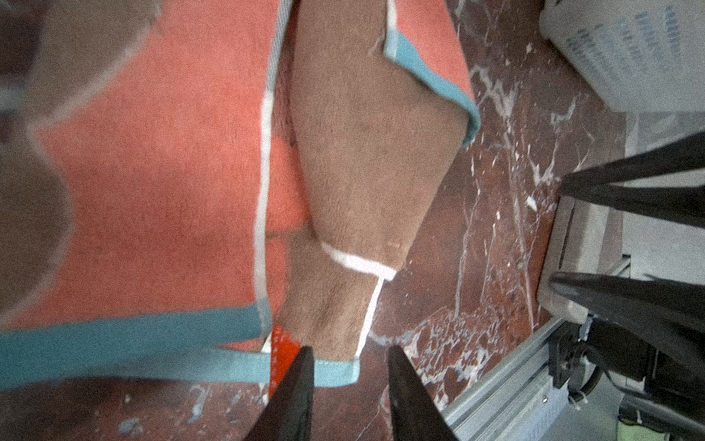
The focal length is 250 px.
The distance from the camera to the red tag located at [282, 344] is 11.9 cm.
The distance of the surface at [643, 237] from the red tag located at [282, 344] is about 76.3 cm.
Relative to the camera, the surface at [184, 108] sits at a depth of 10.1 cm.
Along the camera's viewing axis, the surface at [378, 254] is 13.8 cm out.
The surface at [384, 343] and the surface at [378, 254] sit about 7.6 cm from each other.
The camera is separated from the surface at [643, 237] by 52.0 cm.
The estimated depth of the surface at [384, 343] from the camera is 17.7 cm.
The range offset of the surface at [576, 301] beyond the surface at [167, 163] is 2.1 cm.
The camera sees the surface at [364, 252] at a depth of 13.1 cm.
